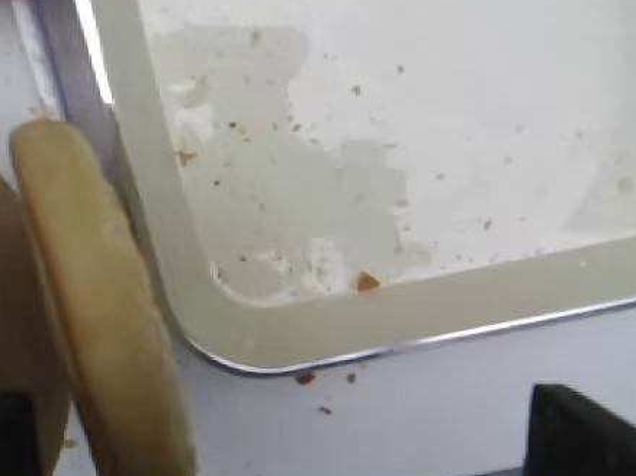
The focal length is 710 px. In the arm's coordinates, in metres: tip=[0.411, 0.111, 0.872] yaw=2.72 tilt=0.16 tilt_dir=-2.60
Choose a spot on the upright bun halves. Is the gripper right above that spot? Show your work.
Upright bun halves: pixel (111, 337)
Spot straight below the gripper: (251, 295)
Error right in the picture ~ -0.028 m
Error up in the picture ~ 0.019 m, ignoring height (the point only appears below the landing spot because of the viewpoint)
Picture right, in the arm's axes = (cos(yaw), sin(yaw)) = (cos(2.72), sin(2.72)) = (-0.912, 0.409)
Picture up, in the arm's axes = (-sin(yaw), cos(yaw)) = (-0.409, -0.912)
Move = error right * picture right + error up * picture up = -0.028 * (-0.912, 0.409) + 0.019 * (-0.409, -0.912) = (0.018, -0.029) m
Goal = tip + move = (0.411, 0.111) + (0.018, -0.029) = (0.429, 0.082) m
Distance to move = sqrt(0.018**2 + (-0.029)**2) = 0.034 m
Lined up (within 0.02 m)? 0.034 >= 0.02, so no
